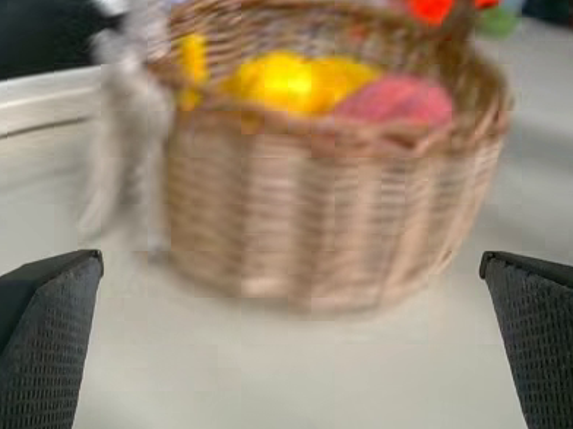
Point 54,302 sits 7.8 centimetres from the camera.
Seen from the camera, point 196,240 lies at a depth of 26.7 centimetres.
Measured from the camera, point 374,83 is 29.2 centimetres away.
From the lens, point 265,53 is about 38.3 centimetres away.
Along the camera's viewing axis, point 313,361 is 25.6 centimetres out.
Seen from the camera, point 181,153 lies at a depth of 24.8 centimetres.
